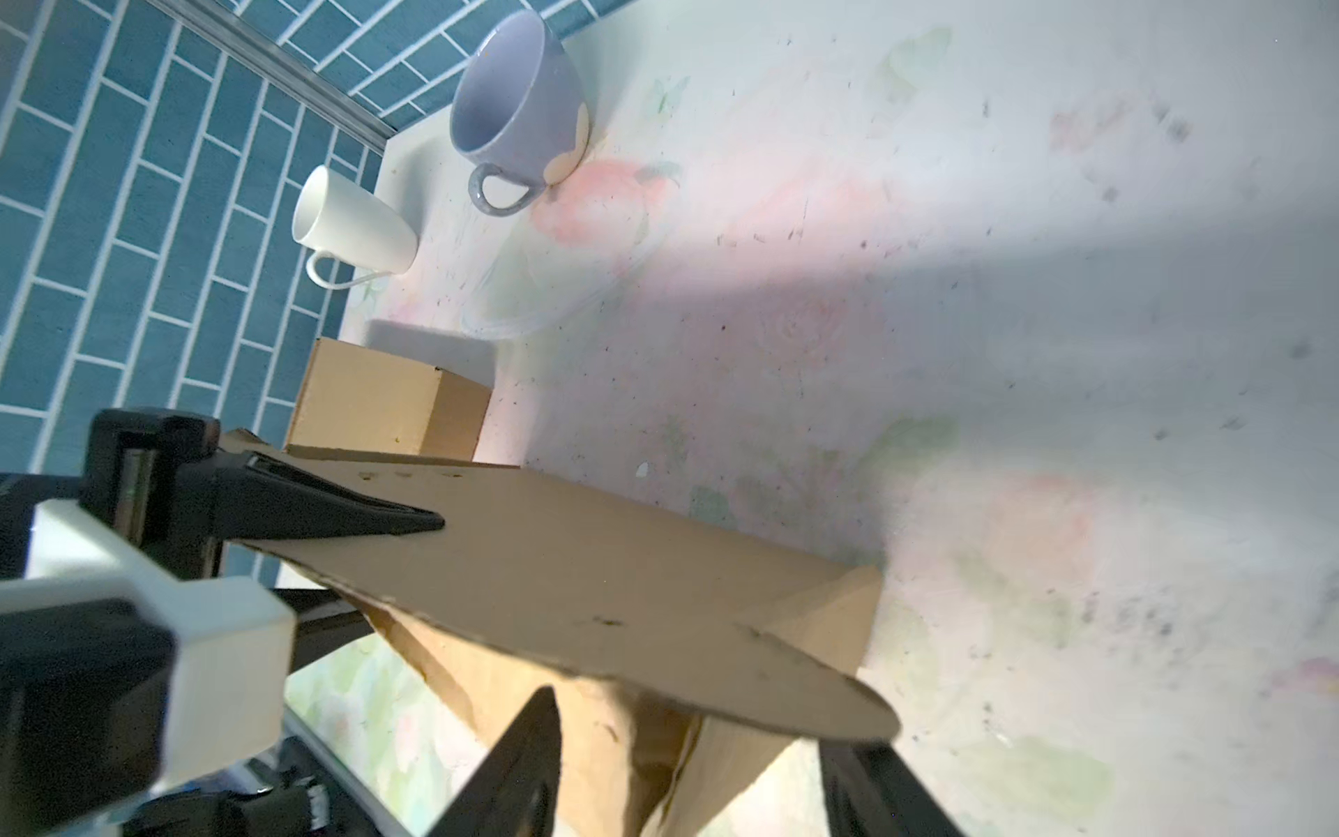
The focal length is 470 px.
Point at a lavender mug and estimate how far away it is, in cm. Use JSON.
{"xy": [527, 106], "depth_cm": 36.2}
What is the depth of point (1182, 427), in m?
0.191
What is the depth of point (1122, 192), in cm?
21.6
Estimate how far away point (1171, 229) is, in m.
0.204
